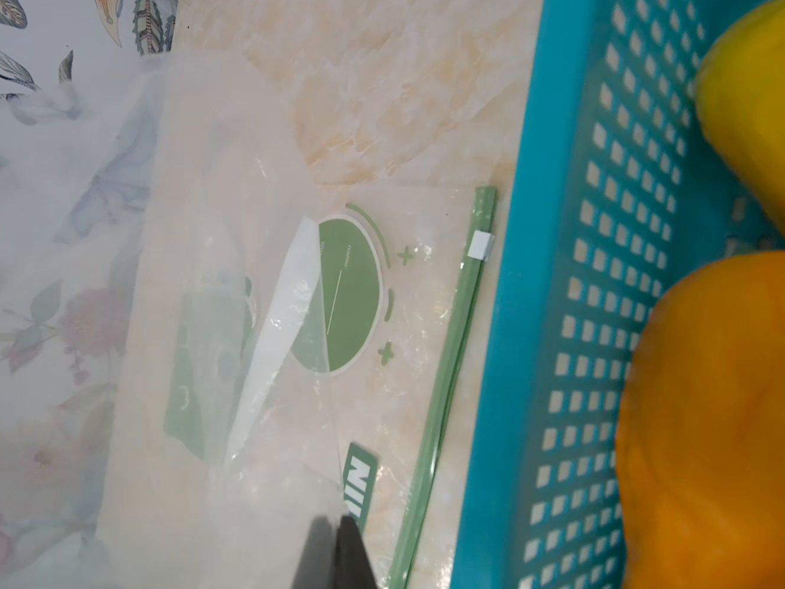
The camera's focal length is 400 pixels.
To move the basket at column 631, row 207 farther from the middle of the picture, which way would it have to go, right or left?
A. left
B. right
B
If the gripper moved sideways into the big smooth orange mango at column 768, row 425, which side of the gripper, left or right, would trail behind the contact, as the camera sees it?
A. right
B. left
B
